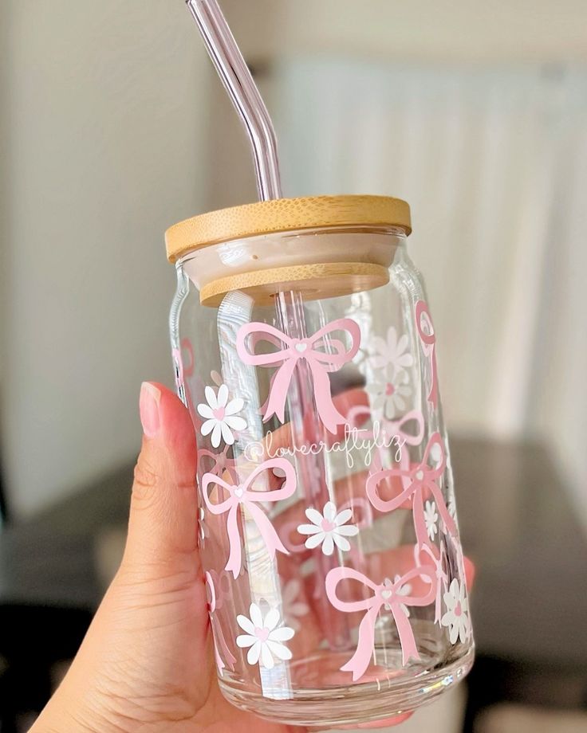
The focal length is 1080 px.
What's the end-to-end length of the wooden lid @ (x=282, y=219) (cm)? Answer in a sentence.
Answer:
At its longest, the wooden lid @ (x=282, y=219) measures roughly 6.4 cm.
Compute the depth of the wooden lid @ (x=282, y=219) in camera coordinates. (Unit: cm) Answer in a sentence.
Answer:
Seen from the camera, the wooden lid @ (x=282, y=219) lies at a depth of 27.8 cm.
